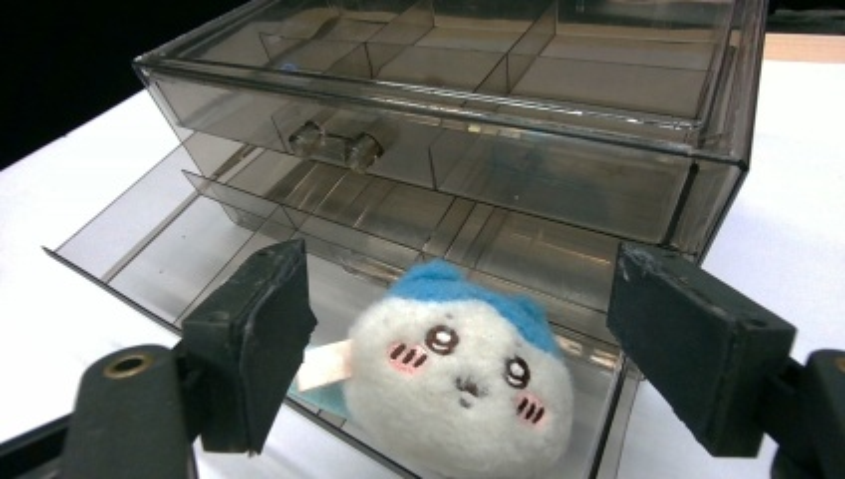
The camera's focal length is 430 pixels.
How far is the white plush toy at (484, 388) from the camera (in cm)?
11.0
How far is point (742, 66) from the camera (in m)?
0.115
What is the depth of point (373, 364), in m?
0.109
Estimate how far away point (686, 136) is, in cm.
9.9
